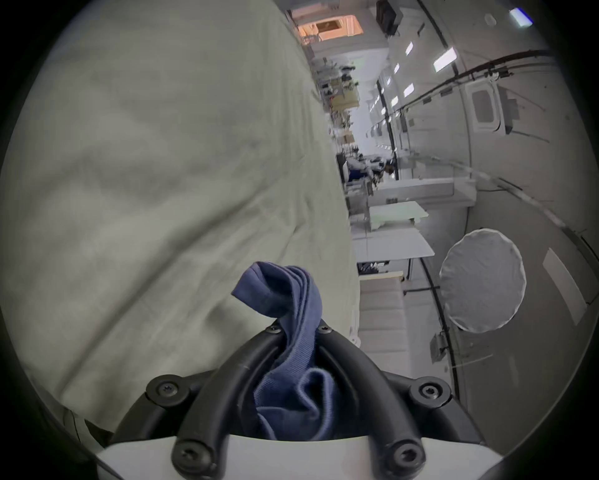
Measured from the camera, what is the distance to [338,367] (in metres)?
0.063

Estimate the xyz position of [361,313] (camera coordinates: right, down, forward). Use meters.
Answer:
(0.429, 0.504, 1.128)

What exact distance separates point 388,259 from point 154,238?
318.2 centimetres

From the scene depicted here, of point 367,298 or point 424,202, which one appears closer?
point 367,298

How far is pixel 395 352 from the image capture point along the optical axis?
0.801 metres

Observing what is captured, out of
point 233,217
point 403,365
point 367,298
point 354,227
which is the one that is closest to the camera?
point 233,217

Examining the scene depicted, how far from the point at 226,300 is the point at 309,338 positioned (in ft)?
0.391

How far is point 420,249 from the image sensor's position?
2.718 metres

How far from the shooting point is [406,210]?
3.928m

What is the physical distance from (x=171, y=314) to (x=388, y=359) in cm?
109.7

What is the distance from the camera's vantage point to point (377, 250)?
3.191 m

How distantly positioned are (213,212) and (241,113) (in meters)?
0.172

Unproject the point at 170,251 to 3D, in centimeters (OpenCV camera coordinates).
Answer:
(-10.6, 0.9, 12.1)

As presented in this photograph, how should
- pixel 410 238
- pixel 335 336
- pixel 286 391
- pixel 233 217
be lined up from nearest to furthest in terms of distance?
pixel 286 391
pixel 335 336
pixel 233 217
pixel 410 238

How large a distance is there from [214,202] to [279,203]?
14.6cm

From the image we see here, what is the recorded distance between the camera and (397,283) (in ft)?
3.980

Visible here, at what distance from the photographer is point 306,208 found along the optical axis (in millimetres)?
427

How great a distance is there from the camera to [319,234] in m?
0.503

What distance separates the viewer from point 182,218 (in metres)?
0.134

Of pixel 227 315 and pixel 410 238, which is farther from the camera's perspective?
pixel 410 238

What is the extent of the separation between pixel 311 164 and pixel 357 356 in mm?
536

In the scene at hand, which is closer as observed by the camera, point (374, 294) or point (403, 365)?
point (403, 365)

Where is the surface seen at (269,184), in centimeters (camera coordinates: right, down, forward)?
(-5.0, -9.2, 28.0)
